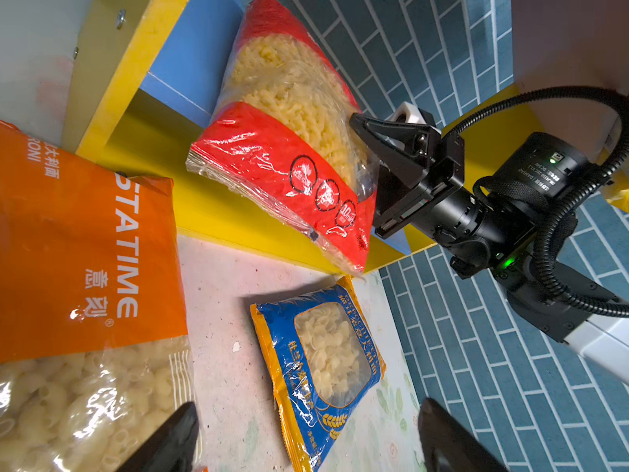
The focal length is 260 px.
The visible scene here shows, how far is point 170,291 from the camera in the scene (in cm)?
20.6

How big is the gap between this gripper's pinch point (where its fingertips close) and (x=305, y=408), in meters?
0.235

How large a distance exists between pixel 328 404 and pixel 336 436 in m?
0.036

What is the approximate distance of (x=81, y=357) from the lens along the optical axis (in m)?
0.147

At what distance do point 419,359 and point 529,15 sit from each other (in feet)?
2.245

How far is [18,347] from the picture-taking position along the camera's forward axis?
125 millimetres

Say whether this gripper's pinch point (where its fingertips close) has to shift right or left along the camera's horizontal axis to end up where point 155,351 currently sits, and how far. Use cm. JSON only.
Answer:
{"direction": "left", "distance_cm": 11.5}

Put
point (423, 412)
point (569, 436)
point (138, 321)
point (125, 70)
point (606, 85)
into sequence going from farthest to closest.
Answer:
point (569, 436) > point (606, 85) > point (138, 321) > point (125, 70) > point (423, 412)

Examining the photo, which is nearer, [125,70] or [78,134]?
[125,70]

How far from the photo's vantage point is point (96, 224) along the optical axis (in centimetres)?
16.6

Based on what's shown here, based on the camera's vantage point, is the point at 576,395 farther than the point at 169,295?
Yes

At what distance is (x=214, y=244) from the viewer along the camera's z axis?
12.72 inches

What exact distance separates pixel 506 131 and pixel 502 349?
45.9 cm

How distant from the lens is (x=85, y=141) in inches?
6.97

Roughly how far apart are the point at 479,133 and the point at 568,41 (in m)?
0.196

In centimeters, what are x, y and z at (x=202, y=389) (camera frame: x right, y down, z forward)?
(-10.8, 13.7, 24.0)

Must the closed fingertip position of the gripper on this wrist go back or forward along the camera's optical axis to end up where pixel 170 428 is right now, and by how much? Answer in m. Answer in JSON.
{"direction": "back", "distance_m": 0.017}

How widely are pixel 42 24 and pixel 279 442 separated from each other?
0.471 m

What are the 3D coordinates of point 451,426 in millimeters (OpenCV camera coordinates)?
(39, 51, 74)

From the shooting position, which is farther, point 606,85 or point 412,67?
point 412,67

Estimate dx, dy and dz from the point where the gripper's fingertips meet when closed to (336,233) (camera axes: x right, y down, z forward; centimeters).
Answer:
(2.0, -5.8, 11.0)

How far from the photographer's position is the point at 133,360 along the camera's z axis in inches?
6.83

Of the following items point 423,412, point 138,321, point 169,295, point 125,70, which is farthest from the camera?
point 169,295

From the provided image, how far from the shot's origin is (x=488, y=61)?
0.593 meters

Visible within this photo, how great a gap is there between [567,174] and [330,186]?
0.196 meters

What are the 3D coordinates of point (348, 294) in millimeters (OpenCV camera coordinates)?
(60, 100, 469)

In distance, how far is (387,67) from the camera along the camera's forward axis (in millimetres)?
549
